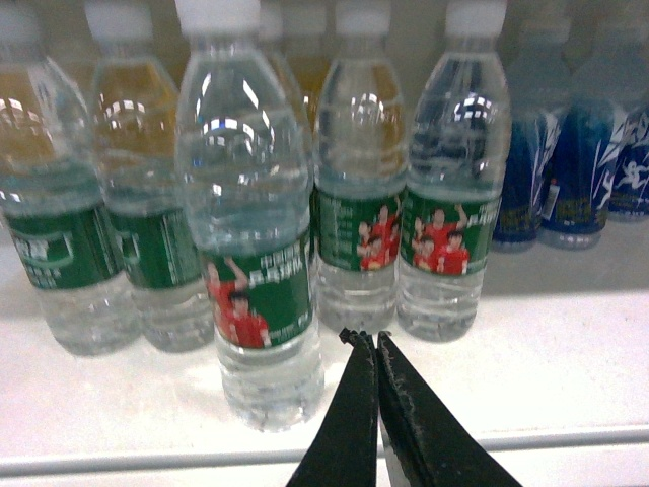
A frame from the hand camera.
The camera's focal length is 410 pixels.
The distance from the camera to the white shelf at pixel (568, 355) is 30 cm.
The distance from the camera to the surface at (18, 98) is 23 cm.
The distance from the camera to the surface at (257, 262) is 18 cm.
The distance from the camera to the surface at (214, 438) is 24 cm.
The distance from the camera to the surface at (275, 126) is 17 cm.
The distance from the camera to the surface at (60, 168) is 23 cm.
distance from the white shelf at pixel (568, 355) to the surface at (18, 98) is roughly 39 cm
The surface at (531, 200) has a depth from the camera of 40 cm.
